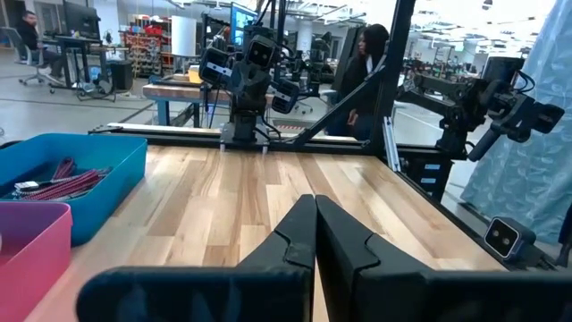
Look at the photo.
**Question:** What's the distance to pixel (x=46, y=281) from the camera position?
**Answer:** about 284 millimeters

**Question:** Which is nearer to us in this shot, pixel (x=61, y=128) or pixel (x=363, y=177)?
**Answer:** pixel (x=363, y=177)

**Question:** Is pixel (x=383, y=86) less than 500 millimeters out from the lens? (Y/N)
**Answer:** N

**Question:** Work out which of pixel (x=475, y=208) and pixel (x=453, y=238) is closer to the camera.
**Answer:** pixel (x=453, y=238)

